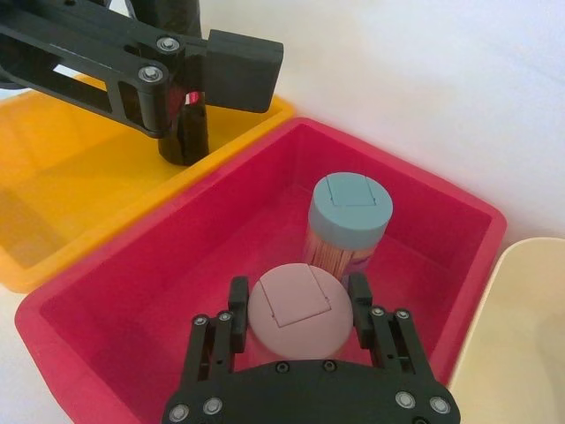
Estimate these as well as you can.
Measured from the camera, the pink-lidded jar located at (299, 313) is 15 cm away.
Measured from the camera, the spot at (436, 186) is 25 cm away.
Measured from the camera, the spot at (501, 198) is 24 cm away.
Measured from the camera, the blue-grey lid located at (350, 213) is 20 cm away.
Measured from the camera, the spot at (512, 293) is 24 cm away.
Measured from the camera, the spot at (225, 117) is 34 cm away.
